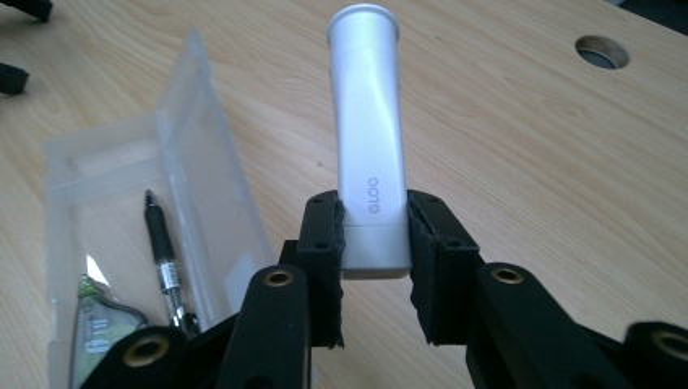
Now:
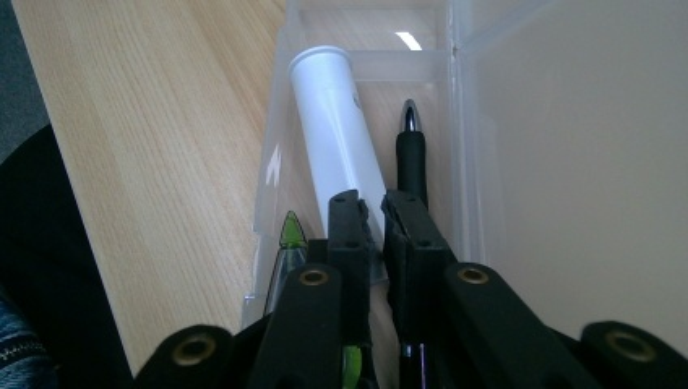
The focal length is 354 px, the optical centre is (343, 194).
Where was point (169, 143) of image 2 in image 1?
out of view
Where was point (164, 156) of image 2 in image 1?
out of view
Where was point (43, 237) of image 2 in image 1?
out of view
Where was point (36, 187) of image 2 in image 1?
out of view
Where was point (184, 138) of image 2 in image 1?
out of view
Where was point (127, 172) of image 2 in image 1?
out of view
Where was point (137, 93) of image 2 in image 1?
out of view
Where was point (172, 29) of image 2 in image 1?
out of view
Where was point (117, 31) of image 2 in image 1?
out of view
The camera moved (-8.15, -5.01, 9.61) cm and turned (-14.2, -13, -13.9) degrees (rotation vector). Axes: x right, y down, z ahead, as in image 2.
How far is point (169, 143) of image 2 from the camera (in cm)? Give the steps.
Same point in image 1: out of view, so can't triangulate
Estimated depth ≈ 15.8 cm
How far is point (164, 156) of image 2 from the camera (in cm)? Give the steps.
Same point in image 1: out of view, so can't triangulate
Estimated depth ≈ 15.6 cm
